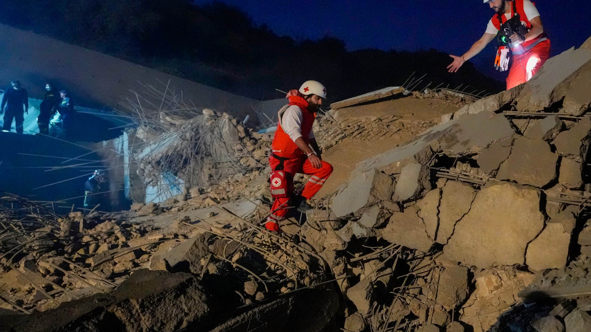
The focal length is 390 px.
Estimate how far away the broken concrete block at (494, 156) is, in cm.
301.4
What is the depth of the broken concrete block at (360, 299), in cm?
335.0
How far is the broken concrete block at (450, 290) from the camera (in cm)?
317.4
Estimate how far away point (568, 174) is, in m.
2.770
